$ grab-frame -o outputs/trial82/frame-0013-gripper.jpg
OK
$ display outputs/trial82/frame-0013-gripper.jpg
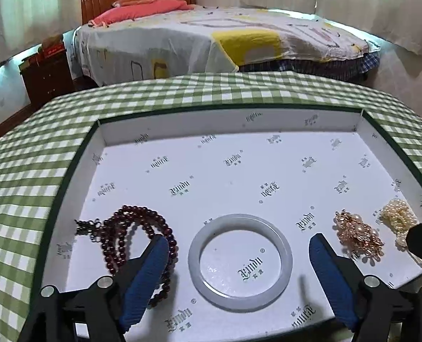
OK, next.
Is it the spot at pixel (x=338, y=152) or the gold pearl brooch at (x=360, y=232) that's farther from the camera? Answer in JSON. {"result": "spot at pixel (x=338, y=152)"}
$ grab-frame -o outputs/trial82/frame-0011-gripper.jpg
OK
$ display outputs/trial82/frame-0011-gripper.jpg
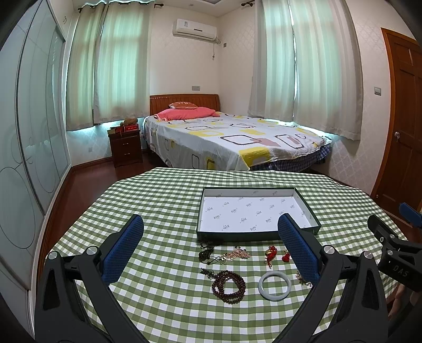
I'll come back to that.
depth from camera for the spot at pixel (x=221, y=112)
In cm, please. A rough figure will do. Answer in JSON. {"result_cm": 310}
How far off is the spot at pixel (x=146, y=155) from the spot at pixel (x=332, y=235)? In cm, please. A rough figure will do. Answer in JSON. {"result_cm": 261}
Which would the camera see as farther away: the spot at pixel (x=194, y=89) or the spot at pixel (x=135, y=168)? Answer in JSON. {"result": "spot at pixel (x=194, y=89)"}
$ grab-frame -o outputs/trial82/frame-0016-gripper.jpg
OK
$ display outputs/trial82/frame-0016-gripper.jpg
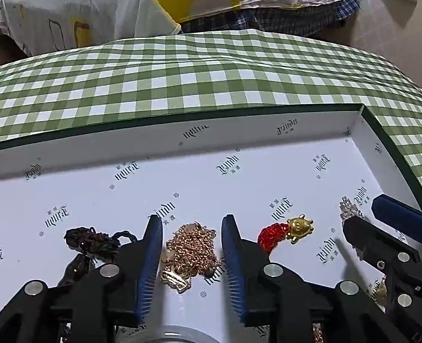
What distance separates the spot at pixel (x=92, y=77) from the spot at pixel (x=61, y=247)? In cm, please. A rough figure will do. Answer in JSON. {"result_cm": 19}
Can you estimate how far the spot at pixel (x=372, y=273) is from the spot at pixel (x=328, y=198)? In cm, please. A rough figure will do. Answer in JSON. {"result_cm": 7}
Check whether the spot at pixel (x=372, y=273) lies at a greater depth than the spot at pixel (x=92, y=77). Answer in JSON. {"result": false}
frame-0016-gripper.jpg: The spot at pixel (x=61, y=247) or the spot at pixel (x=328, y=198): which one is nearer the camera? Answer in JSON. {"result": "spot at pixel (x=61, y=247)"}
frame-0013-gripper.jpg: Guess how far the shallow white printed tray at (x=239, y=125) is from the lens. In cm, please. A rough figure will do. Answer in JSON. {"result_cm": 24}
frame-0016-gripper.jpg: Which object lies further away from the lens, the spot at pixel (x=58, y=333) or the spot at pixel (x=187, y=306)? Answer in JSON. {"result": "spot at pixel (x=187, y=306)"}
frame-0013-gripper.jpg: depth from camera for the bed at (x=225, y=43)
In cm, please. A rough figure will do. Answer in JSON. {"result_cm": 42}
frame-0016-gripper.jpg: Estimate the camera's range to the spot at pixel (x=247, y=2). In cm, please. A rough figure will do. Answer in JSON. {"result_cm": 45}
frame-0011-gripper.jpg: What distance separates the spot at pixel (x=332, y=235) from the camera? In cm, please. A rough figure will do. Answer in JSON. {"result_cm": 35}
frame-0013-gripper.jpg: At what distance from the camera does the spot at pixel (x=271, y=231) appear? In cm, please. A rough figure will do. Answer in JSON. {"result_cm": 15}
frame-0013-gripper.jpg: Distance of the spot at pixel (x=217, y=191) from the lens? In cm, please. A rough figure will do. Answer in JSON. {"result_cm": 19}
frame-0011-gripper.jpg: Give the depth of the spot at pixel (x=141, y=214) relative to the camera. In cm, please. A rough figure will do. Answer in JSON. {"result_cm": 46}
